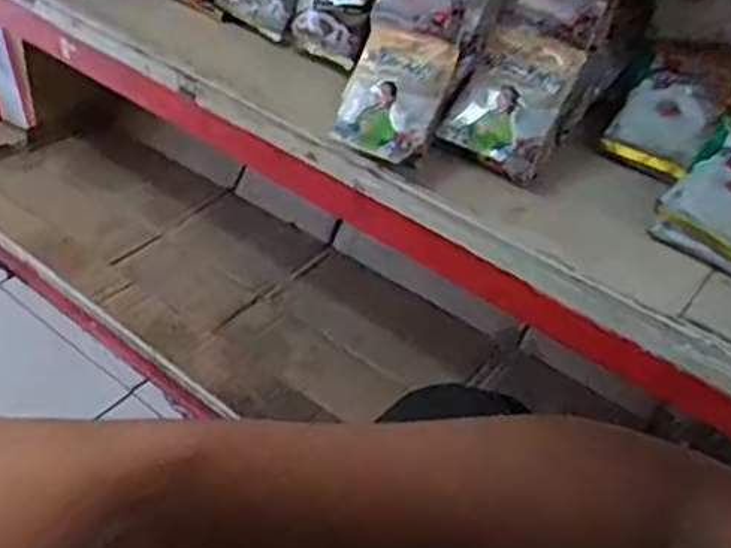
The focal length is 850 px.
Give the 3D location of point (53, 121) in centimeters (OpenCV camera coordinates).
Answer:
(-53.9, -26.3, 142.7)

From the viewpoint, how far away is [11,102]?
1424mm

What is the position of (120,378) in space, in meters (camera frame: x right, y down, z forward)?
(-0.340, 0.145, 1.160)

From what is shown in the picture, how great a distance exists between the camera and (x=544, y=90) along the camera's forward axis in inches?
27.30

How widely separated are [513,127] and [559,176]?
6.4 cm

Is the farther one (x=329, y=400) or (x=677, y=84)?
(x=329, y=400)

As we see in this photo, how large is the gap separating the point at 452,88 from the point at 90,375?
2.377ft

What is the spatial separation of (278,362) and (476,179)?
50.1 centimetres

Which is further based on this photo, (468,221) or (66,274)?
(66,274)

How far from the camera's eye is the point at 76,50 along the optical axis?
874mm

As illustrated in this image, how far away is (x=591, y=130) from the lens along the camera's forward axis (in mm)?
765

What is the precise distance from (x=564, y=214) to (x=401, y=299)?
0.556 metres

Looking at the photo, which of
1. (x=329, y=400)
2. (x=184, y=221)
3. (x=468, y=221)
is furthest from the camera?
(x=184, y=221)

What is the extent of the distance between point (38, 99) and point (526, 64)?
991 mm

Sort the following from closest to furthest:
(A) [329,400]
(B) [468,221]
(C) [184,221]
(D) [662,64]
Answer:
(B) [468,221]
(D) [662,64]
(A) [329,400]
(C) [184,221]

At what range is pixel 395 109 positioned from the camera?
0.677 m

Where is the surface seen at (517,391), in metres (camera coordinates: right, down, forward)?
(0.201, 0.156, 1.143)

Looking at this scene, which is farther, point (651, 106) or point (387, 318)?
point (387, 318)

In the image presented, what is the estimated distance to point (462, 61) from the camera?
702 mm

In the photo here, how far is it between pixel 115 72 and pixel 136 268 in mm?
422

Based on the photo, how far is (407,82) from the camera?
0.682 meters

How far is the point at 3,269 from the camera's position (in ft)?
4.244

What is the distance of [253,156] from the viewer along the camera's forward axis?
787 mm
